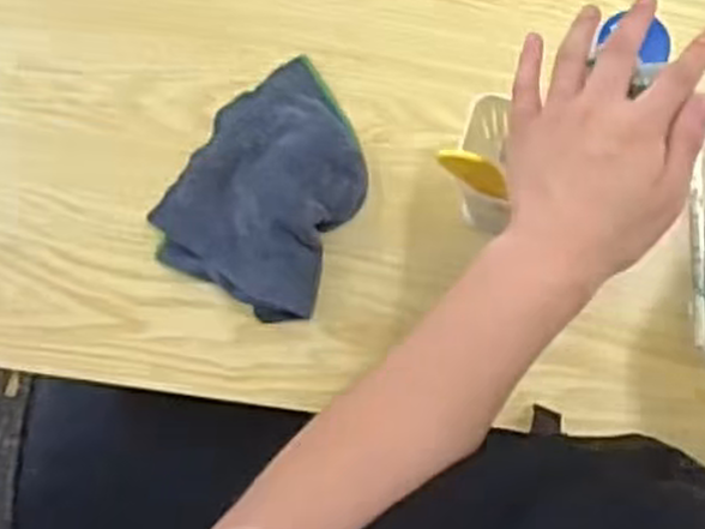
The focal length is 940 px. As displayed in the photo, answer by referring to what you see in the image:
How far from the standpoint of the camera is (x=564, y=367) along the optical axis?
2.383 feet

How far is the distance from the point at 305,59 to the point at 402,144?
0.114 meters

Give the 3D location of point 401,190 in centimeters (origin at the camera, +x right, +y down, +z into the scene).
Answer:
(4.2, -6.0, 76.7)

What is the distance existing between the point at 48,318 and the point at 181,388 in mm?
126

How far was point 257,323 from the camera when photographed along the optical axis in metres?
0.775

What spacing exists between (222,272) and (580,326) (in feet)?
0.929

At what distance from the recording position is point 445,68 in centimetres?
78.2

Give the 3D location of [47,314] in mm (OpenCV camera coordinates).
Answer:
(-234, 36, 837)

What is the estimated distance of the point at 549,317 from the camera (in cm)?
48.4

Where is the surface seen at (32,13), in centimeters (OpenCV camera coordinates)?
(-25.8, -21.2, 84.5)

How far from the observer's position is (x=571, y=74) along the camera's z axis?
0.531 m

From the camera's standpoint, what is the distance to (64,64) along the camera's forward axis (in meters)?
0.832

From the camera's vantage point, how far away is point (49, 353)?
0.839 m

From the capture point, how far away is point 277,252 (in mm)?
748

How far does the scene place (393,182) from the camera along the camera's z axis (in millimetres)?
767

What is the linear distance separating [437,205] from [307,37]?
18.5 cm

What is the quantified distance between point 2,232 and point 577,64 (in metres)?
0.517
